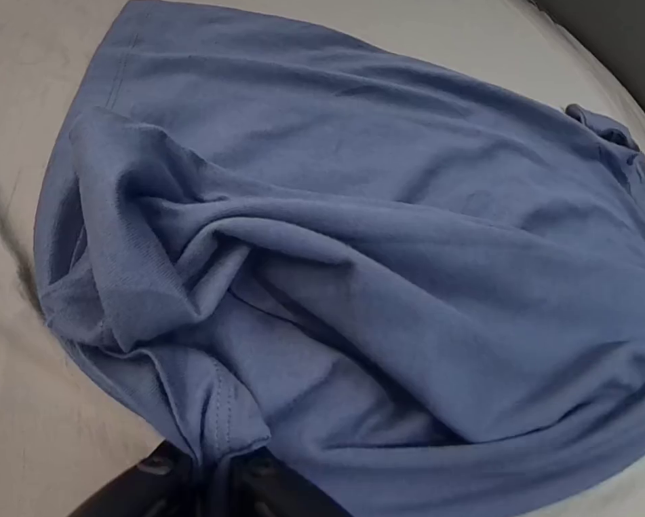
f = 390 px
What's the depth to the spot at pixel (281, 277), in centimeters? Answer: 13.9
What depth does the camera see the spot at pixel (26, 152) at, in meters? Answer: 0.122
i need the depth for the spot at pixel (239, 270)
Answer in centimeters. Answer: 13.5
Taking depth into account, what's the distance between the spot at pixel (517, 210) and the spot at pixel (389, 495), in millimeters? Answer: 173
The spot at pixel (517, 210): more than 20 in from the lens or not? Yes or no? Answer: no
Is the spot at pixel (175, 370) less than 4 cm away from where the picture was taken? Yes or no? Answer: no
